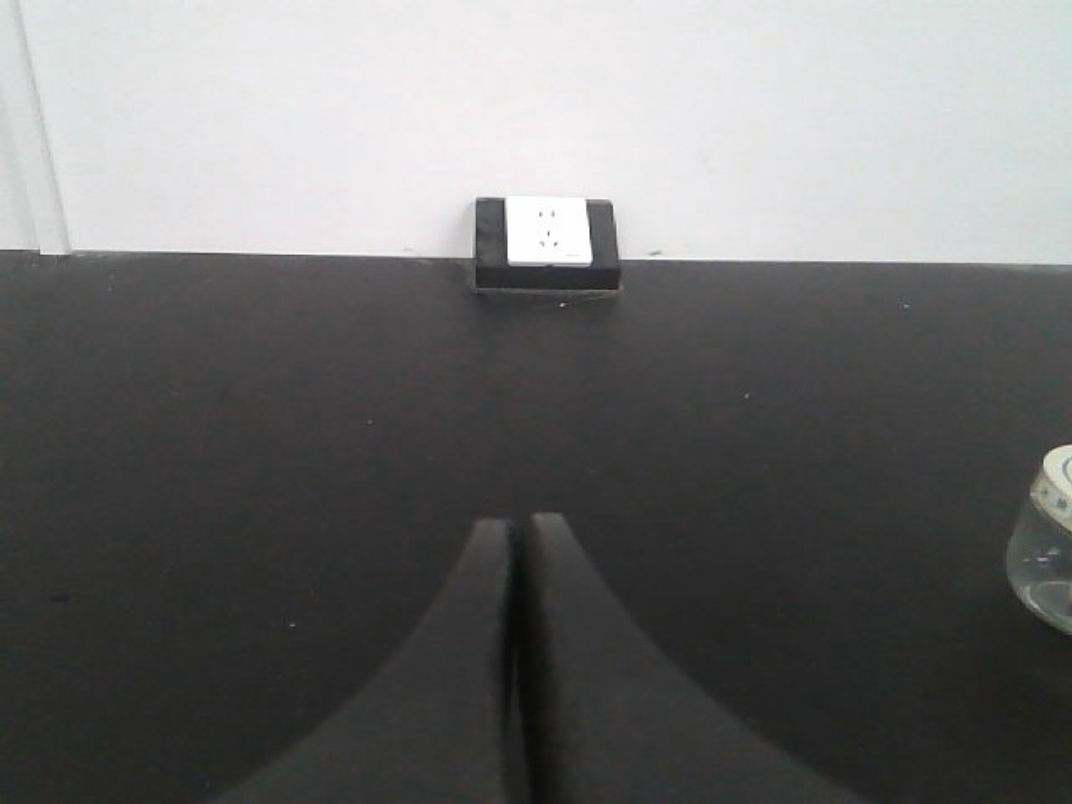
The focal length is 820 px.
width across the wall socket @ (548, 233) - 8.6 centimetres
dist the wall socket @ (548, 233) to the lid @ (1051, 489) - 52.0 centimetres
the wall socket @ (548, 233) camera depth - 83.8 centimetres
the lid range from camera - 42.1 centimetres
